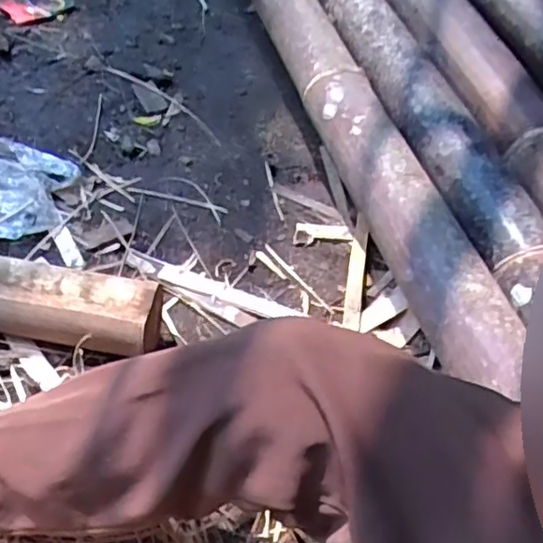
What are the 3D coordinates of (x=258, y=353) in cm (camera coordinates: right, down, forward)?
(-0.9, 5.4, 41.5)

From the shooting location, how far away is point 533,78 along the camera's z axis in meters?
0.90

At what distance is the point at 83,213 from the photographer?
83.4 centimetres

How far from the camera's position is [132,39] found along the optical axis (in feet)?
3.50

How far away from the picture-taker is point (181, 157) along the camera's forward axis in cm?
92.2

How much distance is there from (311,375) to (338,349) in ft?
0.09

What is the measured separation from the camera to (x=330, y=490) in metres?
0.43

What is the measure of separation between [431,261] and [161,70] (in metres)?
0.59

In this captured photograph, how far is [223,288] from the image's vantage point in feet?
2.56

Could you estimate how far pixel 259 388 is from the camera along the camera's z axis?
0.41 metres

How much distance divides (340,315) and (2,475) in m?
0.45

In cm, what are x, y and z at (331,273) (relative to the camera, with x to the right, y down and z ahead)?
(7.6, 0.4, 83.2)

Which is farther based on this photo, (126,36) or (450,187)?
(126,36)

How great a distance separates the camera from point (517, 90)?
86.8 centimetres

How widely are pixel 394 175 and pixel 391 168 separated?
0.01 meters

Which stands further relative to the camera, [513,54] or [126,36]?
[126,36]

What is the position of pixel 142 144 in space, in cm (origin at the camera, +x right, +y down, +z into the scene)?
(-19.1, -18.7, 93.1)

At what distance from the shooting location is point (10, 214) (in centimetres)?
79.8

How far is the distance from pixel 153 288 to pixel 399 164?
31.9 cm

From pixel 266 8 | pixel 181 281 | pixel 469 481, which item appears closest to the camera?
pixel 469 481

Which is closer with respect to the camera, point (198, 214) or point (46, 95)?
point (198, 214)

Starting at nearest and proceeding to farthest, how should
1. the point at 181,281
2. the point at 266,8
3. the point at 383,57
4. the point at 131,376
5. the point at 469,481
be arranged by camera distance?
the point at 469,481 → the point at 131,376 → the point at 181,281 → the point at 383,57 → the point at 266,8

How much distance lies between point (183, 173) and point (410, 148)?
30.6cm
